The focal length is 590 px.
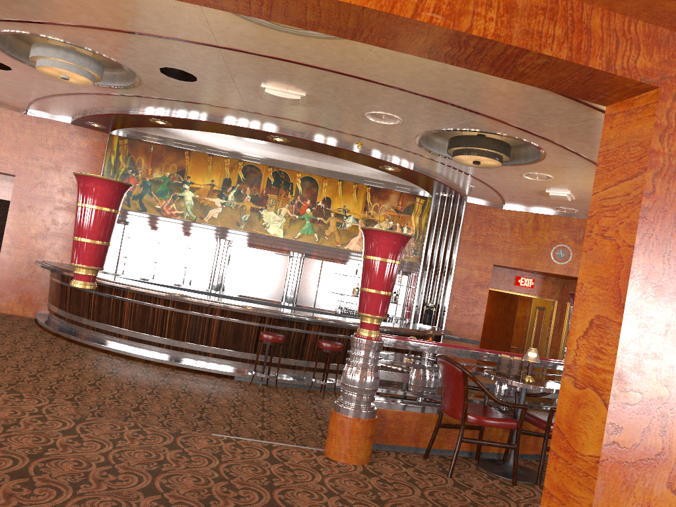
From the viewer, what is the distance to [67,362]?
737cm

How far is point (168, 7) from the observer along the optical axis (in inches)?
192

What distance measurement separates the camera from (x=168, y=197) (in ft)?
36.2

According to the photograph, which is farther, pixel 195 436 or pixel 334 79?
pixel 334 79

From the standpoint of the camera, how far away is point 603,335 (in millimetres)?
2020

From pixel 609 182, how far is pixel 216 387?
619 cm

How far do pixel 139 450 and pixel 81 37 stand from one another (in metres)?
4.46

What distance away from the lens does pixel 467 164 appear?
7.78 meters

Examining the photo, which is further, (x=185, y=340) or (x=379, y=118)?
(x=185, y=340)

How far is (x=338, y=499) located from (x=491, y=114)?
4.33 m

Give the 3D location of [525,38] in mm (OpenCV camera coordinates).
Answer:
(594, -707, 1857)

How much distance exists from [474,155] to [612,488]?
18.9 feet

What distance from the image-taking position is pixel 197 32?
17.3ft

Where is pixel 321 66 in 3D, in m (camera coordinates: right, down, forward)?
(-0.15, -1.87, 5.60)

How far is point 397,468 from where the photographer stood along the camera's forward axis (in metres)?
4.09

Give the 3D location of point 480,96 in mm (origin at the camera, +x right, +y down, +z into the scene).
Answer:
(1380, -1592, 5651)

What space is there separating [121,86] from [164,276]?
4427 millimetres

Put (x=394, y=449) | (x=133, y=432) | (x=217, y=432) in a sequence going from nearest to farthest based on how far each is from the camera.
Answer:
(x=133, y=432) < (x=394, y=449) < (x=217, y=432)

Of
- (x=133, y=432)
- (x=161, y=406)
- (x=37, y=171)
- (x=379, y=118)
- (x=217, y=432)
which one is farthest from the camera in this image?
(x=37, y=171)

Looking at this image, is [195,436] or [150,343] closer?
[195,436]

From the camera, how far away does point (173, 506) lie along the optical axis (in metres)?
2.85

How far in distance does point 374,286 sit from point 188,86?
169 inches

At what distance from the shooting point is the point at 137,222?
10.9m
